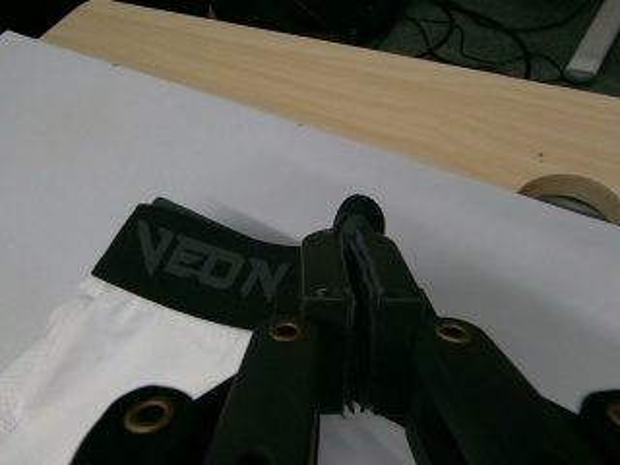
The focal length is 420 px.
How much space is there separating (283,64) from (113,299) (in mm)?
217

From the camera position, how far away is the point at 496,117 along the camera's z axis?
0.248 metres

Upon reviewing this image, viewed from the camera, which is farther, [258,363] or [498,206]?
[498,206]

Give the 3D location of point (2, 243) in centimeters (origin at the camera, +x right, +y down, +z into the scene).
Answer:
(-19.6, 0.7, 26.2)

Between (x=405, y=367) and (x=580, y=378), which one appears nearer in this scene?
(x=405, y=367)

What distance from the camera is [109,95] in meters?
0.327

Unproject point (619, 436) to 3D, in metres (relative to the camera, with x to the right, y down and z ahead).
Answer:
(0.039, 0.026, 0.054)

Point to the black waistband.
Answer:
(202, 266)

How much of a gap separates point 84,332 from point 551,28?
141.4 cm

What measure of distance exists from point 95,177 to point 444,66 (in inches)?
9.61

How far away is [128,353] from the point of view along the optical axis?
194 mm

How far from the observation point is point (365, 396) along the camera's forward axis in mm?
82

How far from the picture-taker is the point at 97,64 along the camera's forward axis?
1.179 ft

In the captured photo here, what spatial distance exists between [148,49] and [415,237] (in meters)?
0.335

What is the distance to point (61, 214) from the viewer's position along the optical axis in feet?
0.865

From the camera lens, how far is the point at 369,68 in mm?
300

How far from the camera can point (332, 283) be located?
0.083 m

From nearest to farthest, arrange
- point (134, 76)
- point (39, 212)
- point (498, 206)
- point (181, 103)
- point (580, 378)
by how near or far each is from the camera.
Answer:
point (580, 378), point (498, 206), point (39, 212), point (181, 103), point (134, 76)
